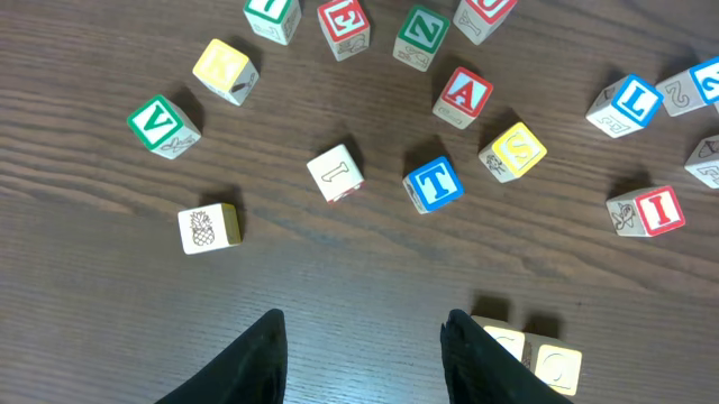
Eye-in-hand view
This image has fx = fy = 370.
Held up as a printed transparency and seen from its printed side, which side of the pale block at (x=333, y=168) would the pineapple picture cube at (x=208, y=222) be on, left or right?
left
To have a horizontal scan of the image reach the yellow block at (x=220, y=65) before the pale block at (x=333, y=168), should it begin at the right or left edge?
left
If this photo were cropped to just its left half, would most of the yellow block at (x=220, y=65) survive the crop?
yes
